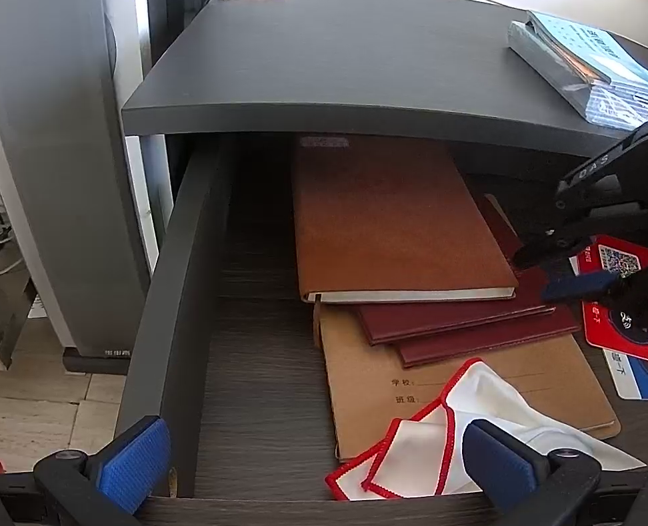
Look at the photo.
The depth at the spot at pixel x=187, y=150 is 13.6 inches.
The depth at the spot at pixel x=465, y=23 is 19.6 inches.
The depth at the spot at pixel x=354, y=375 is 11.9 inches.
The depth at the spot at pixel x=124, y=76 is 20.1 inches.
